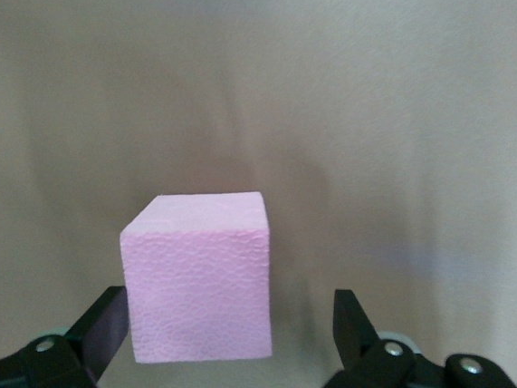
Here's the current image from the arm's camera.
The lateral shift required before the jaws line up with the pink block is 1.3 cm to the left.
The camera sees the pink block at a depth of 14.1 cm.
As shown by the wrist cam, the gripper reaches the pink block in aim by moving up.
